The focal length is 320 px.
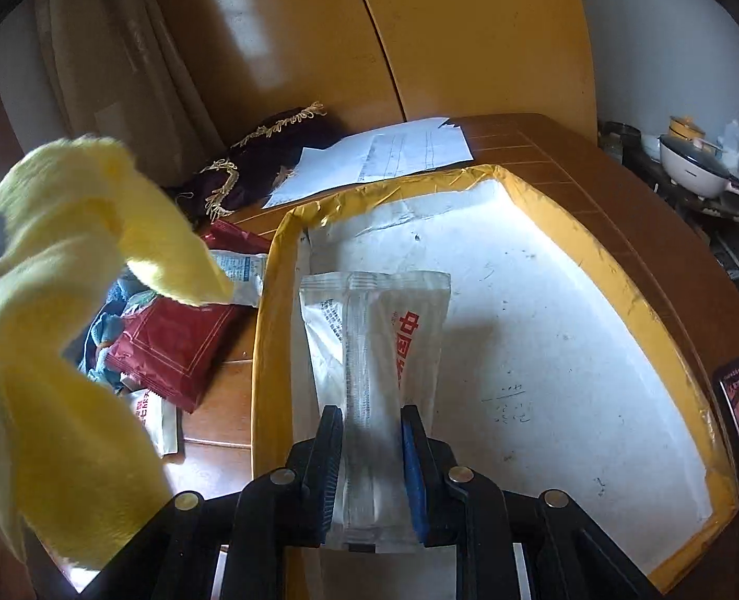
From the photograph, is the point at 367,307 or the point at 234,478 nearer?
the point at 367,307

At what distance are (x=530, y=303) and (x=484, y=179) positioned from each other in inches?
5.21

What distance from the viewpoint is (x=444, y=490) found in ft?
0.23

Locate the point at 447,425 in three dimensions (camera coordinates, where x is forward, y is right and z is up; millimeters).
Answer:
(145, 39, -61)

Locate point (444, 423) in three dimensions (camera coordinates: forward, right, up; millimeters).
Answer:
(147, 37, -60)

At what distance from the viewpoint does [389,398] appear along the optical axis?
0.343 feet

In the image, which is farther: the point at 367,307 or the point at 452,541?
the point at 367,307

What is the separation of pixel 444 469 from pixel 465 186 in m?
0.24

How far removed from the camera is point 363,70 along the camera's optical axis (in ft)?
1.73

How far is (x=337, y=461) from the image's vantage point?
9.7 cm

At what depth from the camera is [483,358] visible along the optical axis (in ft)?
0.54

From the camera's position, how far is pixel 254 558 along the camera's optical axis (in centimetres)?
4.5

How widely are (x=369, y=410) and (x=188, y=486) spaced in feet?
0.48

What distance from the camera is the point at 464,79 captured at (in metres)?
0.50

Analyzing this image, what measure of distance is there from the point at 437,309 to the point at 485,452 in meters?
0.07

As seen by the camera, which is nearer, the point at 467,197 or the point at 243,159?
the point at 467,197

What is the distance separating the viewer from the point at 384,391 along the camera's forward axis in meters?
0.10

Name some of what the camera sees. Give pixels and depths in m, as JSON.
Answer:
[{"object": "tray", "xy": [567, 349], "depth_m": 0.150}]
